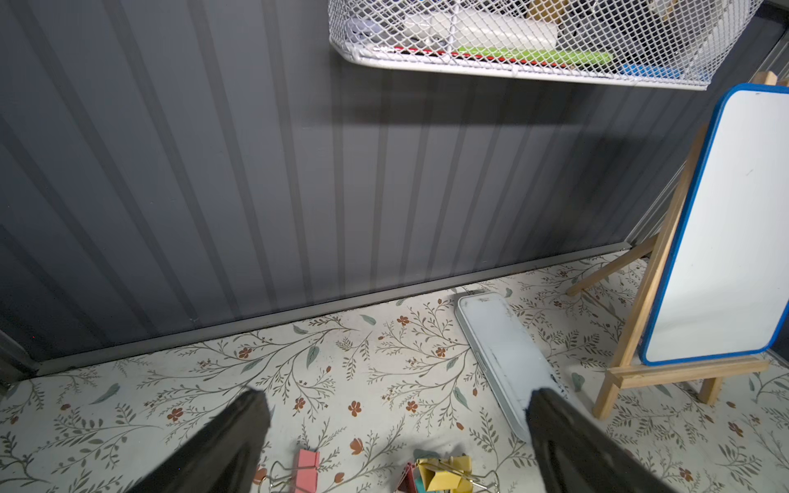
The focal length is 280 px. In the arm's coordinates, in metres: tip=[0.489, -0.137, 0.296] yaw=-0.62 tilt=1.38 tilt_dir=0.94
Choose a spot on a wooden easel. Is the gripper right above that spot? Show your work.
Wooden easel: pixel (626, 375)
Where the gripper would land: below the picture
Error right in the picture: about 0.287 m
Error up in the picture: about 0.128 m
Picture right, in the arm's axes = (cos(yaw), sin(yaw)) = (cos(-0.62), sin(-0.62)) = (0.814, -0.581)
Picture up, in the arm's axes = (-sin(yaw), cos(yaw)) = (0.581, 0.814)
Move = error right * picture right + error up * picture up = 0.287 * (0.814, -0.581) + 0.128 * (0.581, 0.814) = (0.308, -0.063) m
Goal = tip + move = (0.489, -0.137) + (0.308, -0.063) = (0.797, -0.200) m
Distance to move = sqrt(0.308^2 + (-0.063)^2) = 0.314 m
Lined up (within 0.02 m)? 0.314 >= 0.02, so no
